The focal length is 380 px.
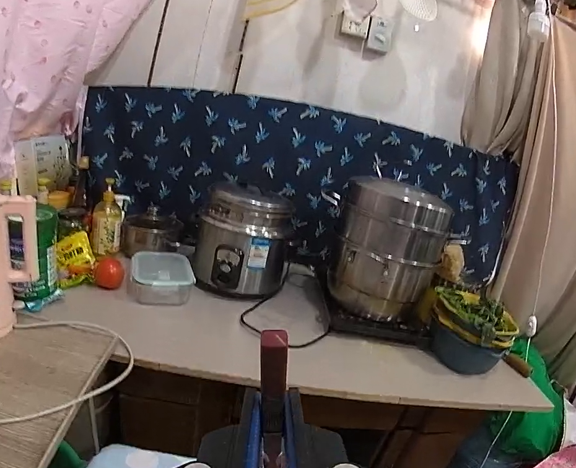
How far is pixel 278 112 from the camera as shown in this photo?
1.109m

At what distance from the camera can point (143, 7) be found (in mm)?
1041

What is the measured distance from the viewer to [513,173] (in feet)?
3.795

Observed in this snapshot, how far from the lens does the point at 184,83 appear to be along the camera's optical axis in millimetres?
1168

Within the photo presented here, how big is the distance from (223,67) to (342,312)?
860 millimetres

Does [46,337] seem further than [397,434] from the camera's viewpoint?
No

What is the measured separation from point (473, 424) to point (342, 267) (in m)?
0.599

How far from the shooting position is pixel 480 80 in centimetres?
117.3

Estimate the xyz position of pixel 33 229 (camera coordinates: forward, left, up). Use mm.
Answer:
(549, 432, 24)

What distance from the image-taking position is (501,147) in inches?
46.19

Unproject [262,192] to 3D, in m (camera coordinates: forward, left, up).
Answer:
(0.996, 0.066, 0.111)

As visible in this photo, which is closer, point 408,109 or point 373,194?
point 373,194

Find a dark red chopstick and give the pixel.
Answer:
(273,368)

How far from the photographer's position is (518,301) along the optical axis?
43.22 inches

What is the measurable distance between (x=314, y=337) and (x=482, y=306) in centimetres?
40.8

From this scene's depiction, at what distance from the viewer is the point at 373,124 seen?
1133 mm

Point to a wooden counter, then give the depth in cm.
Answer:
(9, 393), 41.0 cm

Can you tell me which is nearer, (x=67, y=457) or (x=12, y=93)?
(x=67, y=457)

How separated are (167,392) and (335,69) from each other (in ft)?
3.592
